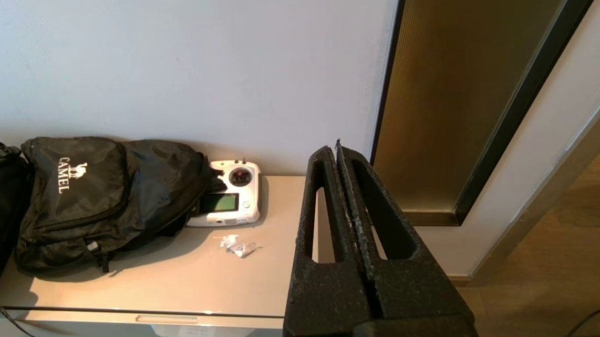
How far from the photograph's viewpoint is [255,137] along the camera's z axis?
81.0 cm

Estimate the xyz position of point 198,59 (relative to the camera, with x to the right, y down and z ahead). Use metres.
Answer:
(-0.196, -0.211, 0.649)

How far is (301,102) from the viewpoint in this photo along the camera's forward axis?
72.5 cm

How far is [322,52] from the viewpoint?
63.3cm

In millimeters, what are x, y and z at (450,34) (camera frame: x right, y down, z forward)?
(270, -241, 618)

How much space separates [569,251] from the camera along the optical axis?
70.06 inches

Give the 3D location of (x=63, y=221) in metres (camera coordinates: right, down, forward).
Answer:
(-0.484, 0.109, 0.674)

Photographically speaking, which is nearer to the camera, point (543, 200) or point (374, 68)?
point (374, 68)

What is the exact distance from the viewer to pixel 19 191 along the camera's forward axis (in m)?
0.73

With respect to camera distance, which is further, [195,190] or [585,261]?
[585,261]

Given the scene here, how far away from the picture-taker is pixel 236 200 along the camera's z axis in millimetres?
783

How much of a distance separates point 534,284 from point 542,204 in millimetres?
925

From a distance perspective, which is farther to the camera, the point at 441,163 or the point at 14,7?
the point at 441,163

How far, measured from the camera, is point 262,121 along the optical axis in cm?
77.0

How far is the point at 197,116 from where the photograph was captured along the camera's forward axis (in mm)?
764

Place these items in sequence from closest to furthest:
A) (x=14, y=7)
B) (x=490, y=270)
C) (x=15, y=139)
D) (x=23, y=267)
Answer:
(x=14, y=7)
(x=23, y=267)
(x=15, y=139)
(x=490, y=270)

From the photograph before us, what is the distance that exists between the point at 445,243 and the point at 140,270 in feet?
3.39

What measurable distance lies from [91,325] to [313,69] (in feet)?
2.21

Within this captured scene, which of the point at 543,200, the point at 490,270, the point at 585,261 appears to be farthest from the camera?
the point at 585,261

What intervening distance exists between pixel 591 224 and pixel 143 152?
225.5 cm

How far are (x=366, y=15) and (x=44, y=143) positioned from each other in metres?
0.77

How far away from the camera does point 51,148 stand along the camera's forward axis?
0.77 metres

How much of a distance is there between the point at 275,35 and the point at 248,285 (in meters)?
0.49
